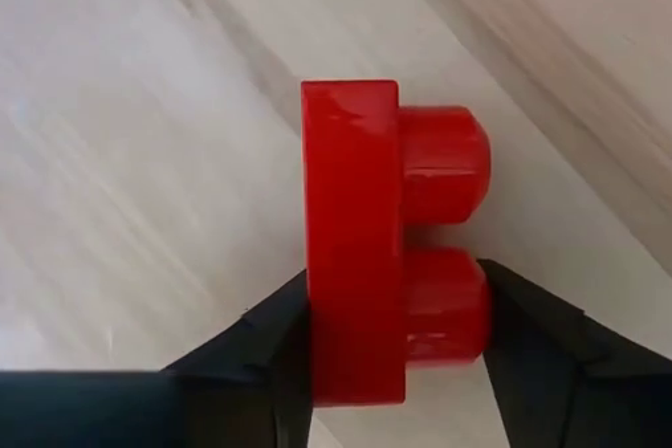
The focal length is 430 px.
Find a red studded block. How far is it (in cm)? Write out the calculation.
Position in the image: (396, 158)
Opposite edges: (395, 82), (395, 402)
Apparent size = 402 − 82 = 320 px
Physical size ≈ 6.1 cm
Distance = focal length × physical size ÷ apparent size = 430 × 6.1 ÷ 320 = 8.2 cm
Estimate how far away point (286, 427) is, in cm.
6.4
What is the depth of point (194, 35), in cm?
11.5
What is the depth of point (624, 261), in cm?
10.6
